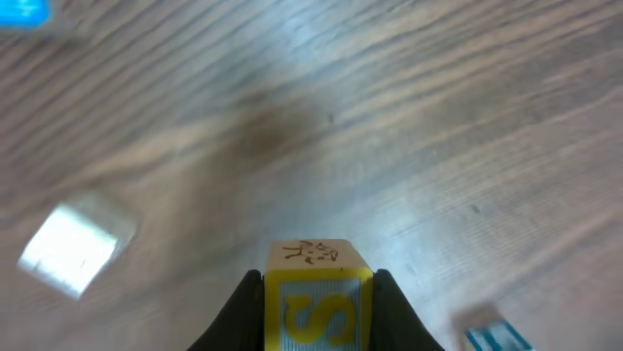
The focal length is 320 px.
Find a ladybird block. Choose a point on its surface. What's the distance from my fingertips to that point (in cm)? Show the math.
Where the fingertips would meet: pixel (309, 288), depth ≈ 9.5 cm
Ladybird block: pixel (318, 272), depth ≈ 8.1 cm
Ahead = object depth - fingertip depth = 8.1 - 9.5 = -1.4 cm
Right of the fingertips ≈ 0.2 cm
Down from the fingertips ≈ -0.9 cm
Total distance = √(ahead² + right² + down²) = √((-1.4)² + 0.2² + (-0.9)²) = 1.7 cm
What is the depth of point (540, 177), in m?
0.188
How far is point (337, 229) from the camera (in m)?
0.185
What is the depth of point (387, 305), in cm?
7.2
